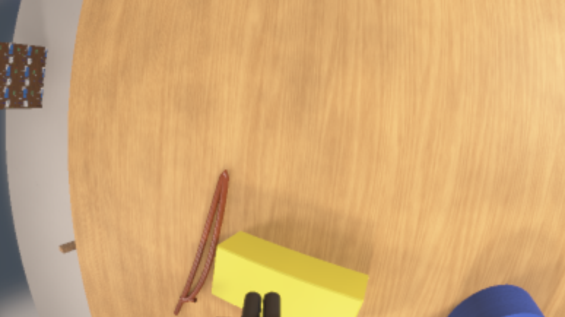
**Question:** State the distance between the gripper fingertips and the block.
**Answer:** About 5.0 cm

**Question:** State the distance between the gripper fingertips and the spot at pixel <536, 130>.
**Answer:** About 24.8 cm

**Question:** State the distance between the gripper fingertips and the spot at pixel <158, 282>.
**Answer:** About 23.9 cm

